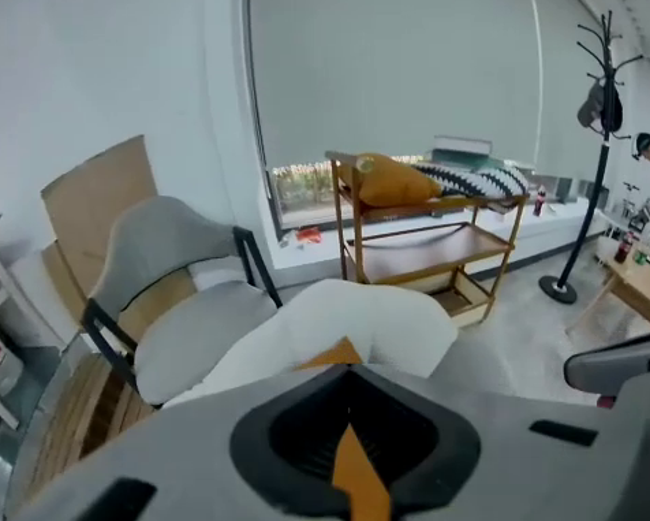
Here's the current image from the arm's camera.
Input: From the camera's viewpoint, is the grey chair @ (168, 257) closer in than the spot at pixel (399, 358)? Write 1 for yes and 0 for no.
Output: 0
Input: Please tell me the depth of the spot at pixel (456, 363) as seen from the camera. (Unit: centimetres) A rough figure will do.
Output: Roughly 44 centimetres
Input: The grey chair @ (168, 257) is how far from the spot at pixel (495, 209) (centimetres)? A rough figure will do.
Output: Roughly 131 centimetres
